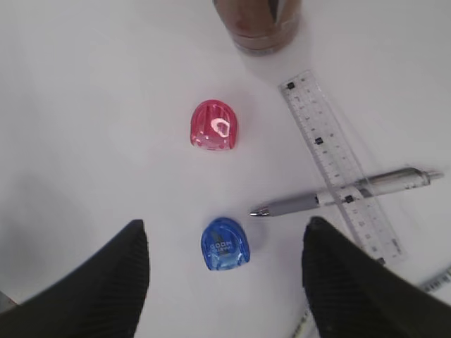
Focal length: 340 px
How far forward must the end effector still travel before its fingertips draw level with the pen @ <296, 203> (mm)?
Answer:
136 mm.
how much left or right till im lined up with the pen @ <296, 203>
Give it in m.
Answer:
Right 0.061 m.
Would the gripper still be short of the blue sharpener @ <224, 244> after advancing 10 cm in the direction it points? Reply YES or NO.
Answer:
YES.
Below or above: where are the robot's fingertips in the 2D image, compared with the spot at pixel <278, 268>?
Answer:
Above.
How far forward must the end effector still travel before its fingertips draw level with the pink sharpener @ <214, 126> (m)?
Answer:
0.164 m.
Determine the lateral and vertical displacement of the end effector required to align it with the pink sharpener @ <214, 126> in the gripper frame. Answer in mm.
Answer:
Left 4 mm, down 20 mm.
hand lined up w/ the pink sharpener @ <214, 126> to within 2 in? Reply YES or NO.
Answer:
YES.
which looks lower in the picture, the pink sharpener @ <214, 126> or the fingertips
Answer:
The fingertips.
